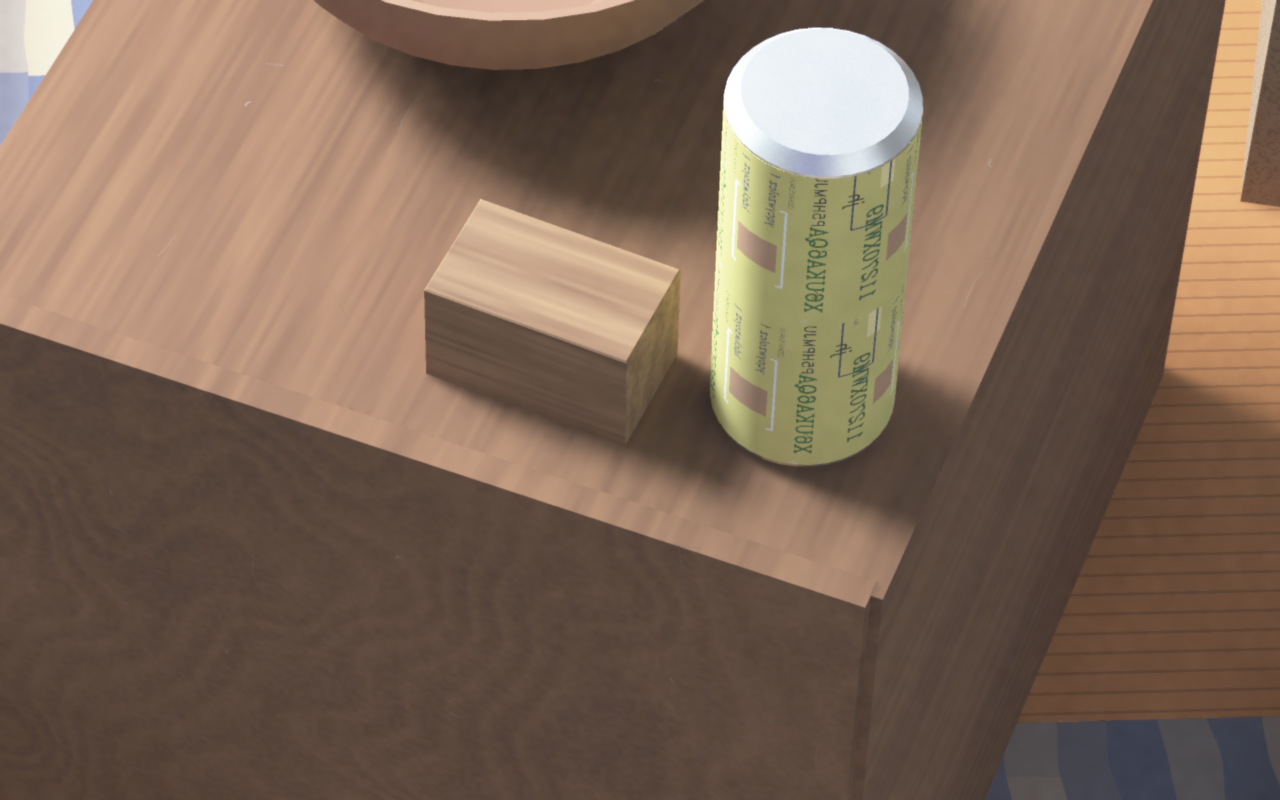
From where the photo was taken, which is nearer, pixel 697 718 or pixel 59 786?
pixel 697 718

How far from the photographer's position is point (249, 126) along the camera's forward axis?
4.793ft

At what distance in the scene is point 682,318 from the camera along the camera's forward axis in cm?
141.8

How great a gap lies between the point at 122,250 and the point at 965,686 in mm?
325

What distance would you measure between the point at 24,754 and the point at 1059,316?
370 mm

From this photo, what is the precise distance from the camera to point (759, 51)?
1303 millimetres

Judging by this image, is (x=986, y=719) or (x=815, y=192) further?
(x=986, y=719)

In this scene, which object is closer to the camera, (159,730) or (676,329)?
(676,329)

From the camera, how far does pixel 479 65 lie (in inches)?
56.56

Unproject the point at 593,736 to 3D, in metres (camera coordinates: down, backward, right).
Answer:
(0.101, -1.457, -0.014)

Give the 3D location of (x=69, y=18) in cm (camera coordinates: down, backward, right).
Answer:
(-15.2, -193.3, -22.7)

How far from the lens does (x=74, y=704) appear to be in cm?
155.8

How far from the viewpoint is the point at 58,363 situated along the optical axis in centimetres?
141.5

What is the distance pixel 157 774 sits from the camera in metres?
1.572

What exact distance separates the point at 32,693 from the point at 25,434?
0.141 metres

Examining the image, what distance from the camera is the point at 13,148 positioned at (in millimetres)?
1454

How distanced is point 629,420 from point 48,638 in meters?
0.248
